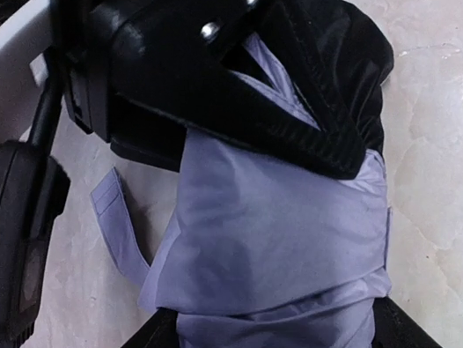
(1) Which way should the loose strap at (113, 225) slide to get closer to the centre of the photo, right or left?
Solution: right
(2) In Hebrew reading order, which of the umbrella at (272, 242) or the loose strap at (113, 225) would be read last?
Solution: the loose strap
